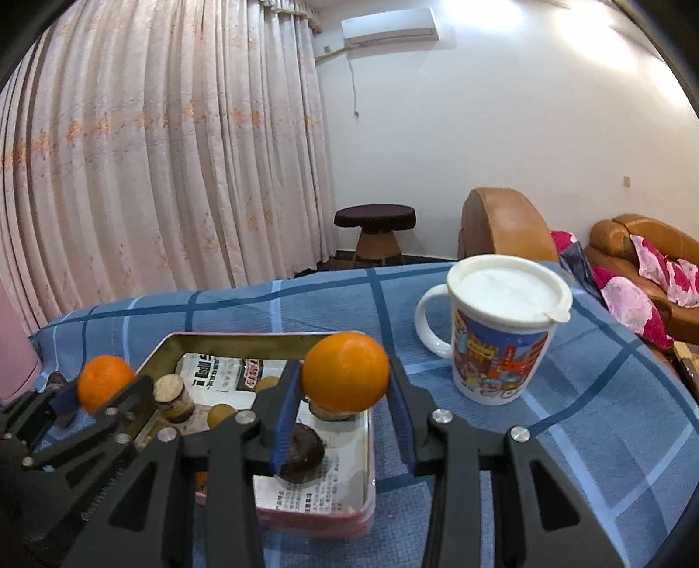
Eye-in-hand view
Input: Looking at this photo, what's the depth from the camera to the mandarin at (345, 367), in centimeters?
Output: About 10.0 cm from the camera.
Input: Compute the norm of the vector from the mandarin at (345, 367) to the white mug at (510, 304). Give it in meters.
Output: Roughly 0.120 m.
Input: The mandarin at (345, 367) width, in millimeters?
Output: About 35 mm.
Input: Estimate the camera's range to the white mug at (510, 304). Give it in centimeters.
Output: The camera is 14.8 cm from the white mug at (510, 304).
